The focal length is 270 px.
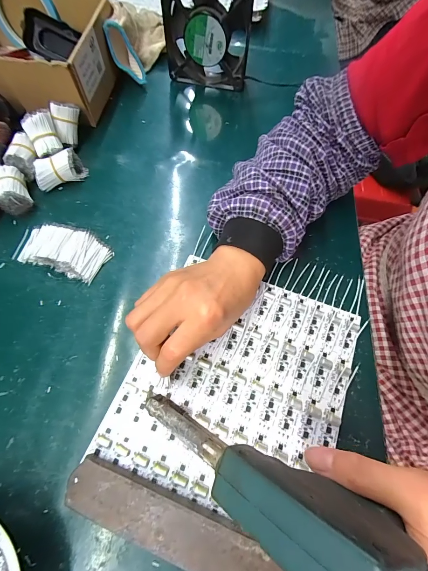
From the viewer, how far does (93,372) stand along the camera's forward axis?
25.8cm

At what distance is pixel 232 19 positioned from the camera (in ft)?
1.16

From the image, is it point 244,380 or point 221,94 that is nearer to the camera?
point 244,380

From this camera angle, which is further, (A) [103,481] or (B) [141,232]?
(B) [141,232]

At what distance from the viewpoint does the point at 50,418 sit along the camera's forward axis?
240mm

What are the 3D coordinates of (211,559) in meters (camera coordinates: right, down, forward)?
(-0.001, 0.194, 0.191)

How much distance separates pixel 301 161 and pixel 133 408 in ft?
0.95

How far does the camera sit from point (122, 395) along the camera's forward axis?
24.9cm

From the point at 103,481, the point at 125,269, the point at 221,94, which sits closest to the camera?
the point at 103,481

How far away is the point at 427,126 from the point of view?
224 millimetres

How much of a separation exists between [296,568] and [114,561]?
0.17 meters

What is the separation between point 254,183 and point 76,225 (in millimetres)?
216

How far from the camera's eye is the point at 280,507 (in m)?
0.12

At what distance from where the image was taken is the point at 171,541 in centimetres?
19.5

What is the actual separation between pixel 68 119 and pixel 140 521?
43.6 centimetres

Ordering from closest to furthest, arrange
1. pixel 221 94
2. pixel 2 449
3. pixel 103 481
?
pixel 103 481 < pixel 2 449 < pixel 221 94

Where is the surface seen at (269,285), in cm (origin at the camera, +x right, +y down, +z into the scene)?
(6.1, 0.0, 29.7)

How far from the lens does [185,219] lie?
335mm

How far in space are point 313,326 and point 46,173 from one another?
0.36m

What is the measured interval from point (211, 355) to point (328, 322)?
0.414ft

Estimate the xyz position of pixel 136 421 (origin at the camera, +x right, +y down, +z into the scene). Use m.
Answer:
(-0.069, 0.121, 0.241)

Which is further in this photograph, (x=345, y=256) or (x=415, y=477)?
(x=345, y=256)

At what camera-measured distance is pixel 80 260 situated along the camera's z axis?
0.29 m
